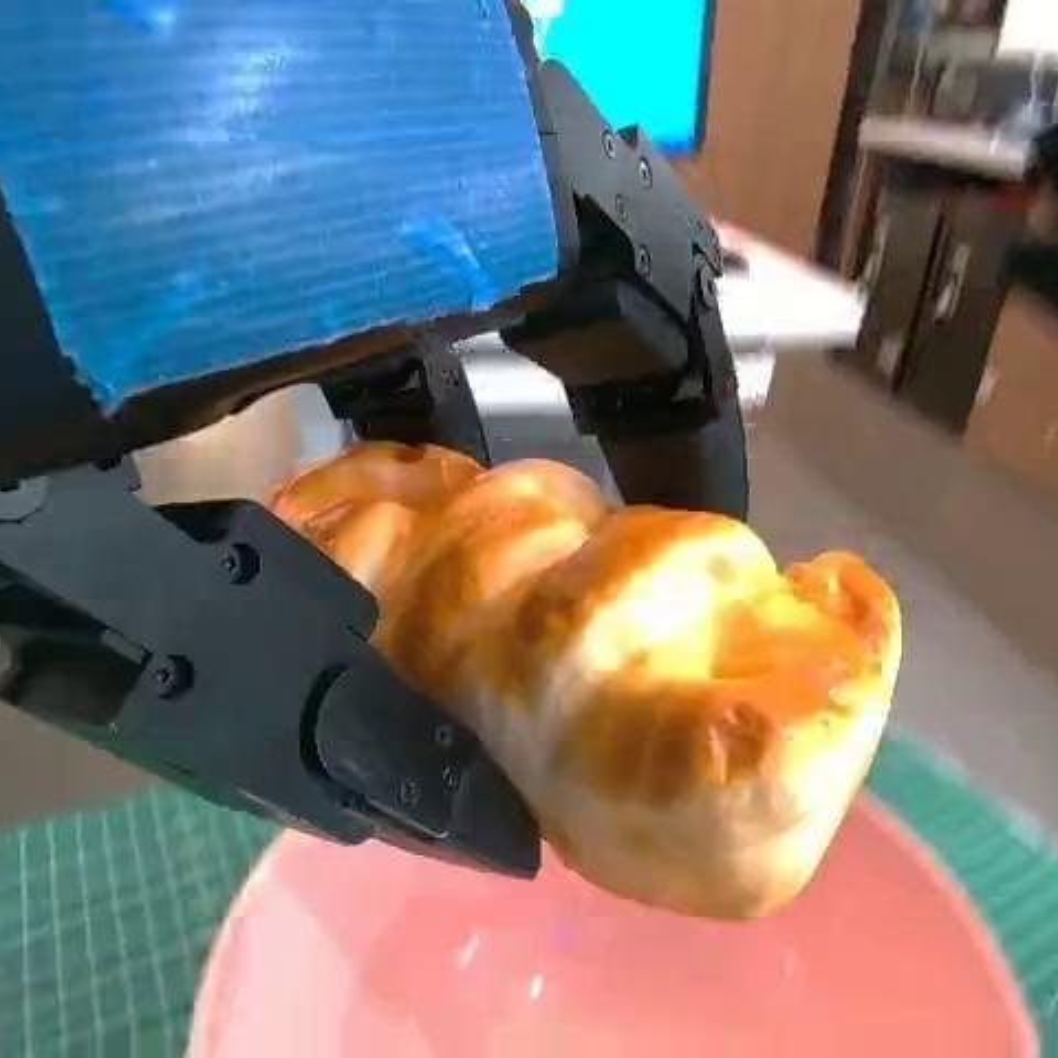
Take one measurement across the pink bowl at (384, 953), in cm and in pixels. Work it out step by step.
Physical size ≈ 19.1 cm
Edges: (223, 927), (984, 927)
Apparent size = 984 - 223 = 761 px
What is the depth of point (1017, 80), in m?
2.558
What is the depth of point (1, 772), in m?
1.358
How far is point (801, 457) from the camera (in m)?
2.536
